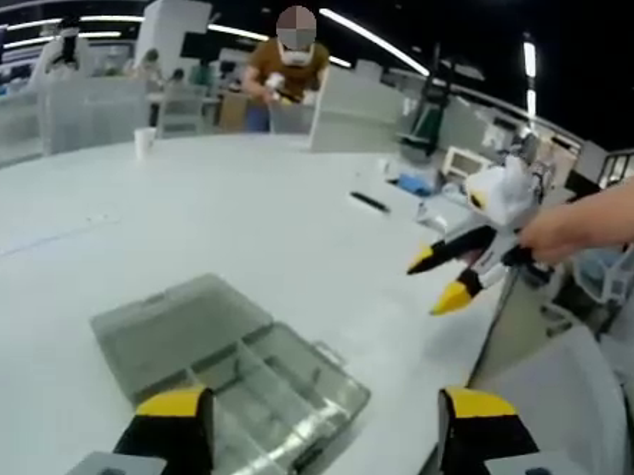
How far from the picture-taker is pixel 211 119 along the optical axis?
12.664 ft

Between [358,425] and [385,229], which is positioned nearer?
[358,425]

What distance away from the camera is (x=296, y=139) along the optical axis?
1447 mm

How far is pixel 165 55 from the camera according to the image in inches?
148.47

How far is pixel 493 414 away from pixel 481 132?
6274mm

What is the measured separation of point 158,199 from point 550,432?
2.285 ft

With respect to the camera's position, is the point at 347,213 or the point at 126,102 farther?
the point at 126,102

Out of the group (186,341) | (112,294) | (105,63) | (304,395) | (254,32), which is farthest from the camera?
(254,32)

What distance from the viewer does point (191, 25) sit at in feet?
12.383

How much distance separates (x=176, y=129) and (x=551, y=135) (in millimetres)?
5536

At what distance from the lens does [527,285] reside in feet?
8.418

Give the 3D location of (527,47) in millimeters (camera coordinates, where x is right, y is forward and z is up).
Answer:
(3443, 3399, 3269)

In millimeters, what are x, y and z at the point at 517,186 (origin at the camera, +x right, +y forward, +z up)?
(218, 278, 60)

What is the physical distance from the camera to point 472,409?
7.9cm

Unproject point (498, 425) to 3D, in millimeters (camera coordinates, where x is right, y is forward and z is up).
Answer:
(56, 67, -56)

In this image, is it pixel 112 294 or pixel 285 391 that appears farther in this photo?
pixel 112 294

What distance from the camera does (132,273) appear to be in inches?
13.98

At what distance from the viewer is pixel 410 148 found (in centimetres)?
204.5

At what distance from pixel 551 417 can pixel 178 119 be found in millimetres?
3034

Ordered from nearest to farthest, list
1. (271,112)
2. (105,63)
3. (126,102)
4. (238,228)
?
(238,228) → (126,102) → (271,112) → (105,63)

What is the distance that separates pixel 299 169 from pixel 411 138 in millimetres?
1358

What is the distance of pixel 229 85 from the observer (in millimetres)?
4118

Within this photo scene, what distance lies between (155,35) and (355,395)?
5447 millimetres
